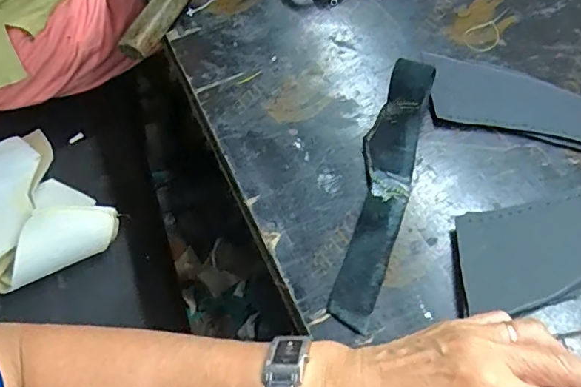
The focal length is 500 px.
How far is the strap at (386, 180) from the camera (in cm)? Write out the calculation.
Opposite edges: (409, 60), (350, 329)
Actual size ≈ 20.3 cm
Size in pixels = sqrt((409 - 350)^2 + (329 - 60)^2) = 275 px
Depth = focal length * actual size / size in pixels = 500 * 20.3 / 275 = 36.9 cm
